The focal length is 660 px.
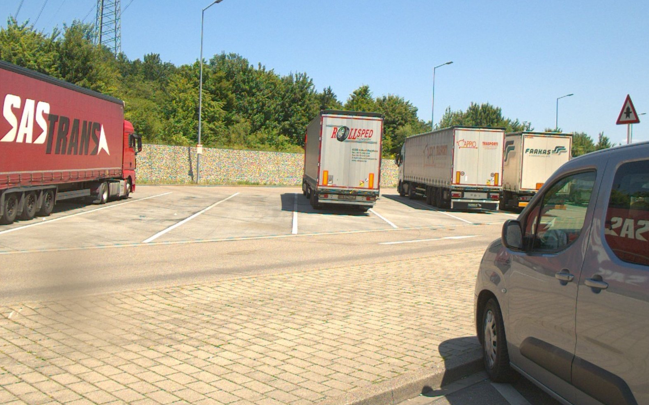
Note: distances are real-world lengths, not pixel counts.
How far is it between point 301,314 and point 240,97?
167ft

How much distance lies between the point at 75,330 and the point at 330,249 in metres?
9.14

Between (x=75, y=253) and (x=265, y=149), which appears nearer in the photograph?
(x=75, y=253)

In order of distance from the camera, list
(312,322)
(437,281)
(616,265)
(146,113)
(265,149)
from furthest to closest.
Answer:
(265,149) → (146,113) → (437,281) → (312,322) → (616,265)

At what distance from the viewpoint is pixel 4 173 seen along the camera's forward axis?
1682 centimetres

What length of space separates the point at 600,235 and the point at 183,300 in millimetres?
4950

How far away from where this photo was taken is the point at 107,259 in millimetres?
12069

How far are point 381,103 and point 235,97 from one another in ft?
73.8

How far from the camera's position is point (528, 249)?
4.66 m

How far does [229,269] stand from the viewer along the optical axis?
10.8 m

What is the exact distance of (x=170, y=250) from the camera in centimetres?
1381

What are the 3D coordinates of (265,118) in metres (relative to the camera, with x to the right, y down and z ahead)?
(-5.16, -6.98, 57.19)

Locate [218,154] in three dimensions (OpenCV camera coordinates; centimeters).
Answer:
(-805, -347, 5003)

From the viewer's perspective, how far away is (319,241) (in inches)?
652

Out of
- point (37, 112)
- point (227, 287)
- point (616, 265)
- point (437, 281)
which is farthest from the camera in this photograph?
point (37, 112)

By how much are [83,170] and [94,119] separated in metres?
2.04

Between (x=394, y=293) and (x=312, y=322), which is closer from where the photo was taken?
(x=312, y=322)

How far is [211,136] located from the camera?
5199 cm

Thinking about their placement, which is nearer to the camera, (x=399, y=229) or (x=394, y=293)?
(x=394, y=293)

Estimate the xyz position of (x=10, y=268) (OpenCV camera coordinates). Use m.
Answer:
(-5.11, 1.02, 10.70)

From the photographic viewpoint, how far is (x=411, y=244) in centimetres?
1609

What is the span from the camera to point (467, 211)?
33.3 m

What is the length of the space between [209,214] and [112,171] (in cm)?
544
